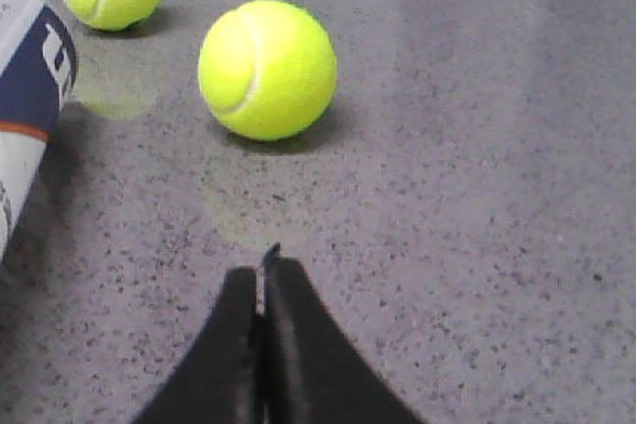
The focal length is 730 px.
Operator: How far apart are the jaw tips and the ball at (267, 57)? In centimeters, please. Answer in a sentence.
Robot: The ball at (267, 57) lies roughly 21 centimeters from the fingertips.
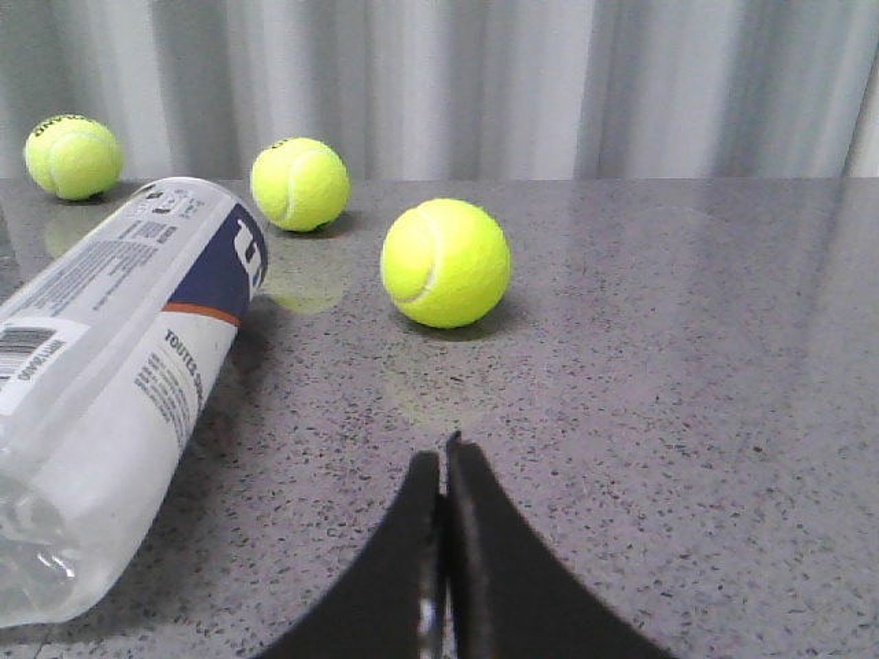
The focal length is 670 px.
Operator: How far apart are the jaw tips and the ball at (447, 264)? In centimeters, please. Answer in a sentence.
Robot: The ball at (447, 264) lies roughly 21 centimeters from the fingertips.
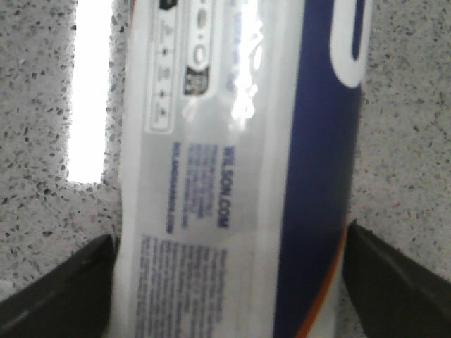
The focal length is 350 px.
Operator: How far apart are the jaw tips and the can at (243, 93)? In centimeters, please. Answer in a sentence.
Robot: The can at (243, 93) lies roughly 6 centimeters from the fingertips.
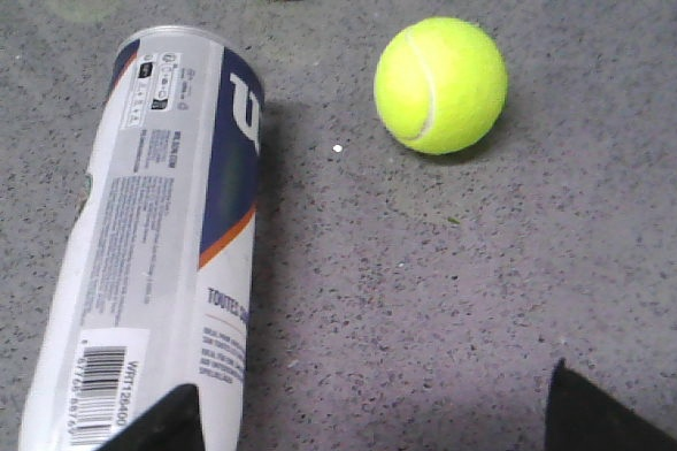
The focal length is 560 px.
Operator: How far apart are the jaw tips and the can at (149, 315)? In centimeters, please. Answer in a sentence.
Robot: The can at (149, 315) lies roughly 11 centimeters from the fingertips.
